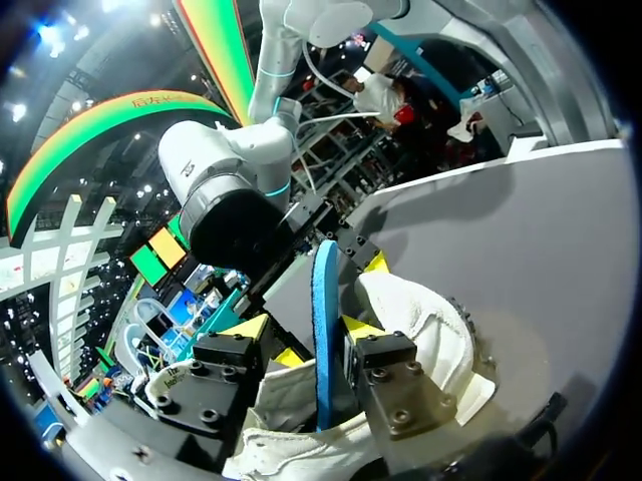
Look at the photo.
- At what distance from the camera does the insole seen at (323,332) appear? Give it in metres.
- 0.097 metres
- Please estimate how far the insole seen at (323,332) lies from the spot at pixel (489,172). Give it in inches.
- 15.2 inches
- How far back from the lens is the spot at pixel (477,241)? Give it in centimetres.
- 20.5 centimetres
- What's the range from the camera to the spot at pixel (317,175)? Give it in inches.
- 87.6 inches
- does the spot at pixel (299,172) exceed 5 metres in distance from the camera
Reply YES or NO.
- NO
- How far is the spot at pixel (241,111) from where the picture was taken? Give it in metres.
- 4.815 metres
